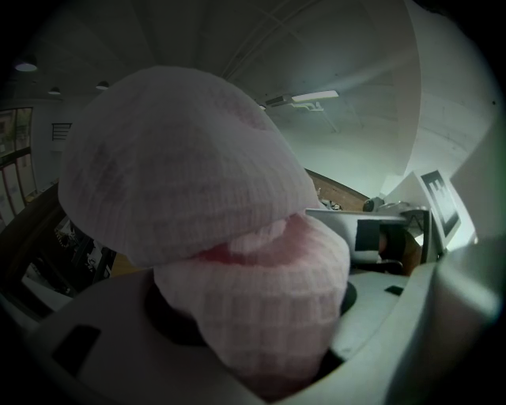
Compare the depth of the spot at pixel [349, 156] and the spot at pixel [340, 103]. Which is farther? spot at pixel [349, 156]
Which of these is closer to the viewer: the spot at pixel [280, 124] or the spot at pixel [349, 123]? spot at pixel [349, 123]
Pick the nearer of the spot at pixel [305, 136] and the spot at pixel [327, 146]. spot at pixel [327, 146]
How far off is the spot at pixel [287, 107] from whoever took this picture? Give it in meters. 3.20
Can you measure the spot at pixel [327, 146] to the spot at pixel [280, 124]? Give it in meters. 2.12
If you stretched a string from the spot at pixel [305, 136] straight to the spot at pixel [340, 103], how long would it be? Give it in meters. 1.49
